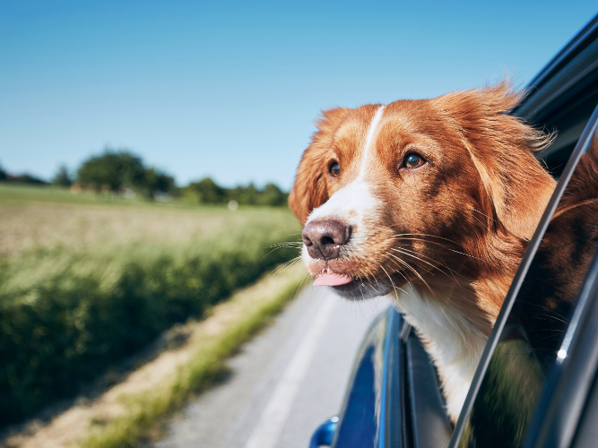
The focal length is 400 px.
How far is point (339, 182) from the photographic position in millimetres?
2189

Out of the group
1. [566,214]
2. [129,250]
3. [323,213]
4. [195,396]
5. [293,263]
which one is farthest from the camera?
[129,250]

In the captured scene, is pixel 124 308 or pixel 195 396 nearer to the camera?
pixel 195 396

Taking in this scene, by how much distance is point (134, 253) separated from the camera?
7.89 meters

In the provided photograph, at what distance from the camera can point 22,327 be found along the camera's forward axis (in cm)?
455

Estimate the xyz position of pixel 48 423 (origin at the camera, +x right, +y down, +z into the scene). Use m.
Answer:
(-2.68, 2.14, 4.29)

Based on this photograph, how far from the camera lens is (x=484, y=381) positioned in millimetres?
905

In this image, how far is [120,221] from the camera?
36.7 m

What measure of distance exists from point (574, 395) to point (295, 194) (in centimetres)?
218

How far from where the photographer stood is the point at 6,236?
2419 cm

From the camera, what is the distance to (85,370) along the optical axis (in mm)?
5220

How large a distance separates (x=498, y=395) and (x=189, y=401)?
441 centimetres

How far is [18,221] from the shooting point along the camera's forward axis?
1256 inches

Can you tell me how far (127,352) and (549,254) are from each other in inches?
261

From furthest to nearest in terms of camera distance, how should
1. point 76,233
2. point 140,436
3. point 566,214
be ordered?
point 76,233 > point 140,436 > point 566,214

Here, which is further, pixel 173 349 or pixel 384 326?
pixel 173 349

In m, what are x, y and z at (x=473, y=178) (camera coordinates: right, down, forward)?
(0.81, -0.21, 1.86)

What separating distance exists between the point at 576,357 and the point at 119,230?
30747 mm

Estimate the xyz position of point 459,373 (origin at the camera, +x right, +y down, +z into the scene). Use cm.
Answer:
(65, 60, 162)

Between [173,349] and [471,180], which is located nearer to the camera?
[471,180]

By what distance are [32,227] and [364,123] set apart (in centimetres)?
3401

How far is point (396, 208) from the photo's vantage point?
1778 millimetres

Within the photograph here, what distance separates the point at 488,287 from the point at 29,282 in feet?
16.7
